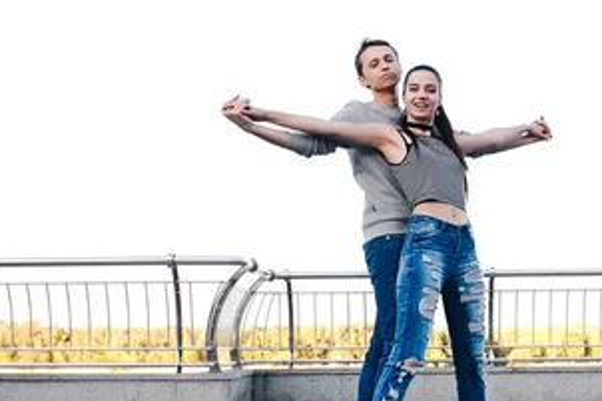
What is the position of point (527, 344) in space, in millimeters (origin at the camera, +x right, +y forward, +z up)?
(2390, 10242, -1516)

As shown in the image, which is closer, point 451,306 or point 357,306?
point 451,306

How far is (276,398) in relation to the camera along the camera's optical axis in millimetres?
10263

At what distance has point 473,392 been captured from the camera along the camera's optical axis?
174 inches

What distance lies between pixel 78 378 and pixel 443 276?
5.53m

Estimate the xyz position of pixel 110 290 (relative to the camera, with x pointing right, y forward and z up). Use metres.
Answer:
(-1.79, 9.40, -0.85)

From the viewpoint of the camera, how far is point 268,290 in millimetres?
10363

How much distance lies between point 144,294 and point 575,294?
4.58 metres

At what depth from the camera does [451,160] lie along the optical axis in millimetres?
4427

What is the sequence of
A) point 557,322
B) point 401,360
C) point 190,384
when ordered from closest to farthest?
point 401,360 → point 190,384 → point 557,322

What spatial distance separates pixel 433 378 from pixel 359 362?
0.78 meters

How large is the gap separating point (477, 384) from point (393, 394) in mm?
475

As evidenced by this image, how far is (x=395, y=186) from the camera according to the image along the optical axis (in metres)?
4.52

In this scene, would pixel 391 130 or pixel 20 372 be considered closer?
pixel 391 130

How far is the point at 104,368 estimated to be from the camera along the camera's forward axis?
9112mm

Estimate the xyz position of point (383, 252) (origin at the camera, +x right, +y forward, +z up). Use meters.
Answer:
(0.38, 4.52, -0.24)

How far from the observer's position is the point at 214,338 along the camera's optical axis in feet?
29.3

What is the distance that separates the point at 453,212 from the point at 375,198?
0.41m

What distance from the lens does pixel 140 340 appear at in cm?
920

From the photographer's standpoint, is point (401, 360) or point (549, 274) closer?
point (401, 360)

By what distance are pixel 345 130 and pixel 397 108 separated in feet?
1.69

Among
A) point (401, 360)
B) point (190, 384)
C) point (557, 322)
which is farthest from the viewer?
point (557, 322)

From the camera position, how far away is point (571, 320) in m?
10.4
